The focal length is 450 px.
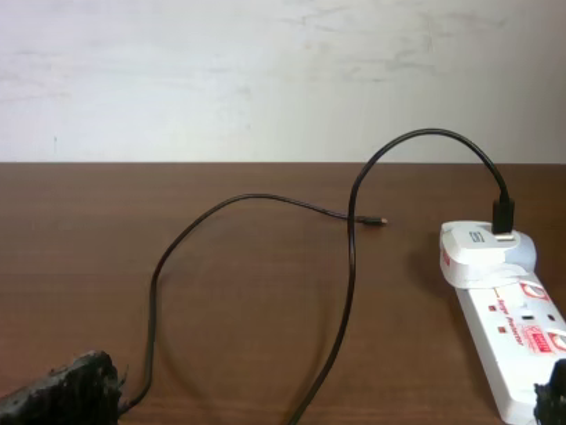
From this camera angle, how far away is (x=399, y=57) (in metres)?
0.545

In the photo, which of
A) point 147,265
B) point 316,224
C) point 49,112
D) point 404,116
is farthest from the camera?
point 49,112

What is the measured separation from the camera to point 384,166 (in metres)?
0.604

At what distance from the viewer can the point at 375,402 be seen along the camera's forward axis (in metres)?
0.285

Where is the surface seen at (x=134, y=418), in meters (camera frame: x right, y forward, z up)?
(-0.091, 0.290, -0.128)

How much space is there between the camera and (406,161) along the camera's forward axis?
615mm

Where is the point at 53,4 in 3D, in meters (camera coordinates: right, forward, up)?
(-0.267, 0.560, 0.244)

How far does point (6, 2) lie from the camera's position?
0.565 meters

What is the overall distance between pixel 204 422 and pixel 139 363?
74mm

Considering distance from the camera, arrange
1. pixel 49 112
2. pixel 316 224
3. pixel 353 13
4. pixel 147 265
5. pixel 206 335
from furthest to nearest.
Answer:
1. pixel 49 112
2. pixel 353 13
3. pixel 316 224
4. pixel 147 265
5. pixel 206 335

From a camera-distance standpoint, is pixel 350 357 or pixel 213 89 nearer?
pixel 350 357

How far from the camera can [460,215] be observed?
19.02 inches

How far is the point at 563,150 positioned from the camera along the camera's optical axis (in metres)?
0.581

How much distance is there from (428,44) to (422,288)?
31.8cm

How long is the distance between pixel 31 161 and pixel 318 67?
42.4 cm

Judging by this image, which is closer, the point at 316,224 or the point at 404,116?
the point at 316,224

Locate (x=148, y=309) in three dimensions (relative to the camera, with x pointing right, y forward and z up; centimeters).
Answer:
(-10.8, 38.1, -7.9)

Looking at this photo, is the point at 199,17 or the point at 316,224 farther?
the point at 199,17

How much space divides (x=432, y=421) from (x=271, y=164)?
0.422 metres

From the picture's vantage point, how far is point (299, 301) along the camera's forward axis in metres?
0.376

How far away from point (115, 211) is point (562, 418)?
51.1cm

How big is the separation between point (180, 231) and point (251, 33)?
25.5 centimetres

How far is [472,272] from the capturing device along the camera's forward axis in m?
0.329
